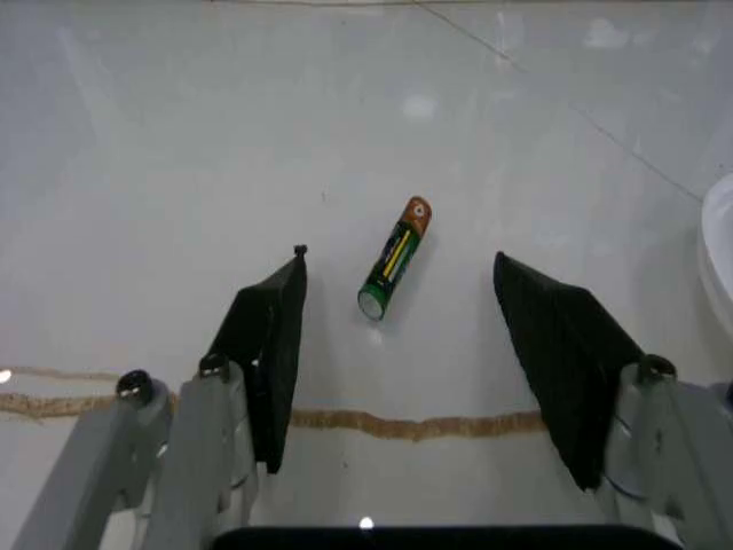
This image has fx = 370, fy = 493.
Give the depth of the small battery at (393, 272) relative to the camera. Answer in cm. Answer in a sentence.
Seen from the camera, the small battery at (393, 272) lies at a depth of 12 cm.
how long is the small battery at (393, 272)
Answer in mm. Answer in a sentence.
At its longest, the small battery at (393, 272) measures roughly 41 mm.
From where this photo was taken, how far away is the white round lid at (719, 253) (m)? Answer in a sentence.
The white round lid at (719, 253) sits 0.12 m from the camera.
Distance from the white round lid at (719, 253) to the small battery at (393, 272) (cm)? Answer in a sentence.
As the crow flies, the small battery at (393, 272) to the white round lid at (719, 253) is 11 cm.
